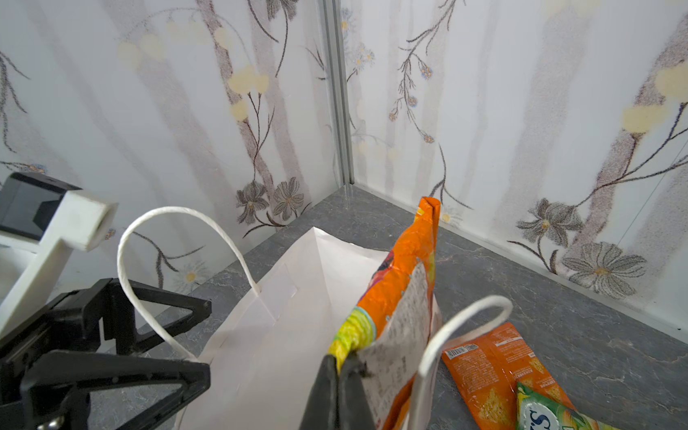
Looking at point x=452, y=208 and point x=524, y=362, what sits nearer the lens is point x=524, y=362.
The segment joining point x=623, y=181 and point x=241, y=113 has a length of 66 centimetres.
The estimated distance from point x=524, y=362 to point x=77, y=59 is 73 centimetres.
The depth at point x=623, y=181 is 42 centimetres.
Going straight from point x=263, y=139 to point x=87, y=368 covers 54 centimetres.
From the lens, point x=263, y=139 is about 62 centimetres away.
The photo places point x=241, y=113 at a depth of 56 centimetres.
Looking at point x=77, y=59 and point x=87, y=368, the one further back is point x=77, y=59.
